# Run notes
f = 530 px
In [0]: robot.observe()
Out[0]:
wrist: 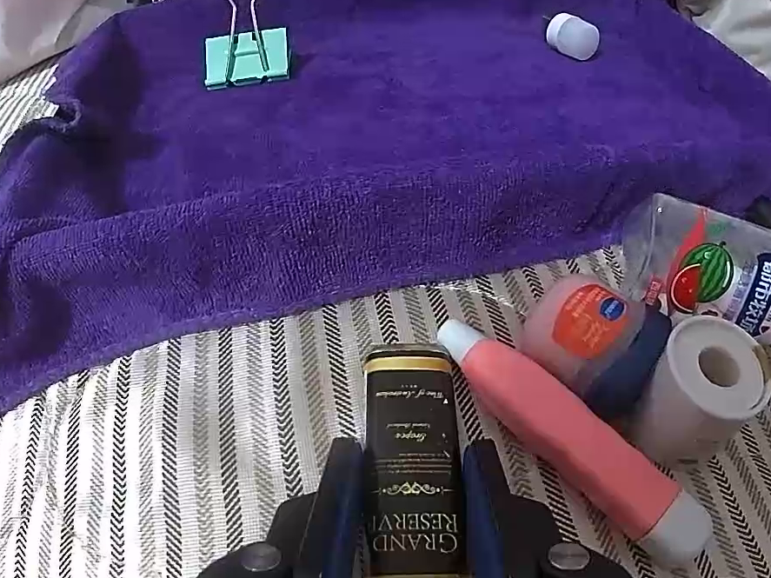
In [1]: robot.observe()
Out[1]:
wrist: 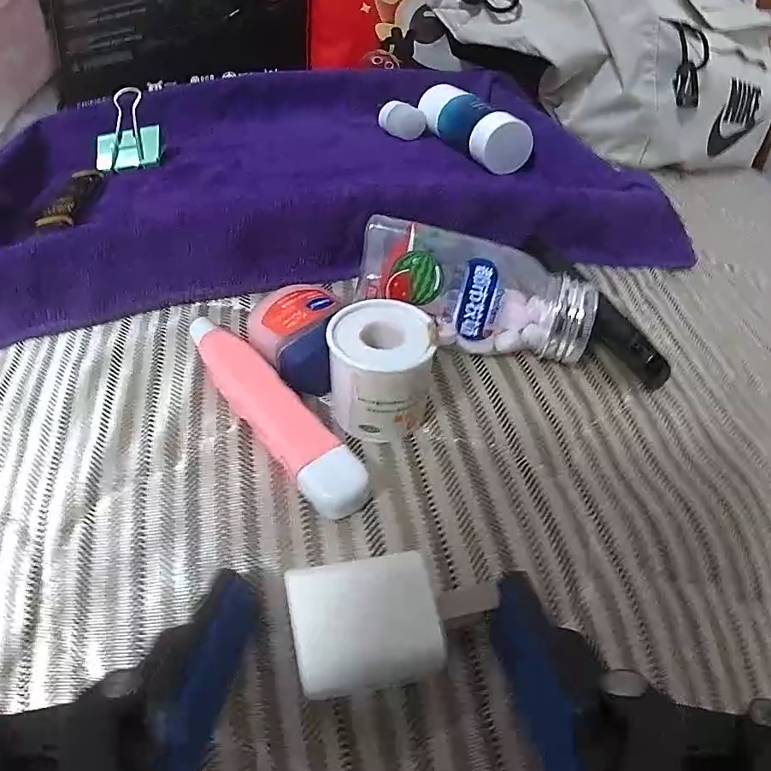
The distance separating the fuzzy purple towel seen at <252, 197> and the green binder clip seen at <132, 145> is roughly 16 cm.
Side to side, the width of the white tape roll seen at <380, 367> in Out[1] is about 3 cm.
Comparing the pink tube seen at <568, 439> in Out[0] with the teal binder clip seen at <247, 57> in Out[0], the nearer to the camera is the pink tube.
